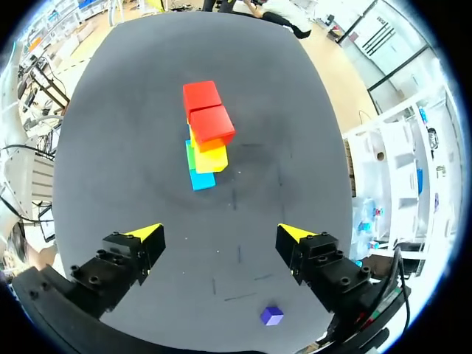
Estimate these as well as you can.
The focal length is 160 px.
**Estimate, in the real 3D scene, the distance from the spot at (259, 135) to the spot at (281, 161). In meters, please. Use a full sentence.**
The estimated distance from the spot at (281, 161) to the spot at (259, 135) is 0.059 meters.

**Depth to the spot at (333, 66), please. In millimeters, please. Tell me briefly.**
The spot at (333, 66) is at a depth of 1487 millimeters.

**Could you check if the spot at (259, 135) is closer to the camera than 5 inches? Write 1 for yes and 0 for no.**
0

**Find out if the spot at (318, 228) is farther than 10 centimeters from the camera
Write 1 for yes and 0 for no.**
1

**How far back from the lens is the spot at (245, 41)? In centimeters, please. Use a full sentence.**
Seen from the camera, the spot at (245, 41) lies at a depth of 31.0 centimeters.

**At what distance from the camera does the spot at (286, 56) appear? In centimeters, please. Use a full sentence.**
Measured from the camera, the spot at (286, 56) is 32.5 centimeters away.

